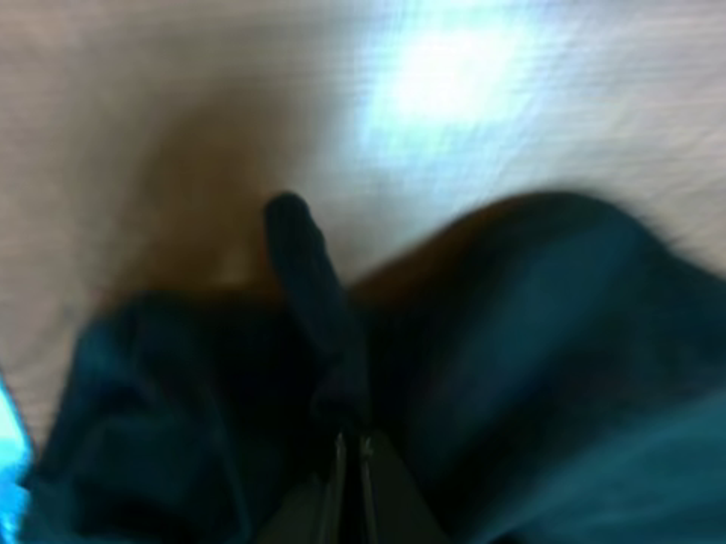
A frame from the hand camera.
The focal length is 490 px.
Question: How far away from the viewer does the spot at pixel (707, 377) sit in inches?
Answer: 7 inches.

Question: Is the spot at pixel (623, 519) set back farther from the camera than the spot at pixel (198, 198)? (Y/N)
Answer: Y.

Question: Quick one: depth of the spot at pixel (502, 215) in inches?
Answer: 7 inches.

